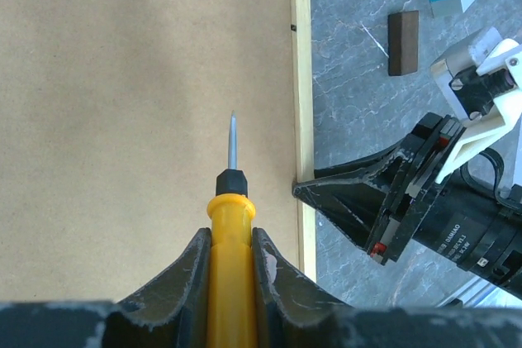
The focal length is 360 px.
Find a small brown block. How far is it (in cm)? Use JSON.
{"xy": [402, 21], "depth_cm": 34.6}
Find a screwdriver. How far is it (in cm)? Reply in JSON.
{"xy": [232, 337], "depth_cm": 9.6}
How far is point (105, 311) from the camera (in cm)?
3.5
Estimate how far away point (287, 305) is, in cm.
7.4
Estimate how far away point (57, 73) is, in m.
0.20
